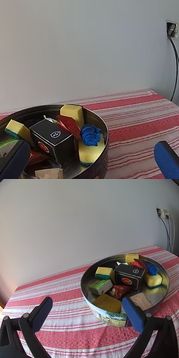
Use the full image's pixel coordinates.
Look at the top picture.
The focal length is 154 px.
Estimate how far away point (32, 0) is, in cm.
38.8
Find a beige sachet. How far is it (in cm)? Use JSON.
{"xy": [50, 177], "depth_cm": 23.4}
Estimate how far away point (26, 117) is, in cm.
36.8
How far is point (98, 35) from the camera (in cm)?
49.2
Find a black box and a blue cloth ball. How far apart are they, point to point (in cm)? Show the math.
Black box: pixel (53, 140), depth ≈ 27.3 cm
Blue cloth ball: pixel (89, 135), depth ≈ 28.5 cm
Gap across the image ≈ 6.9 cm
Depth gap = 28.5 - 27.3 = 1.2 cm
Straight-line distance = sqrt(gap across the image^2 + depth gap^2) = sqrt(6.9^2 + 1.2^2) = 7.0 cm
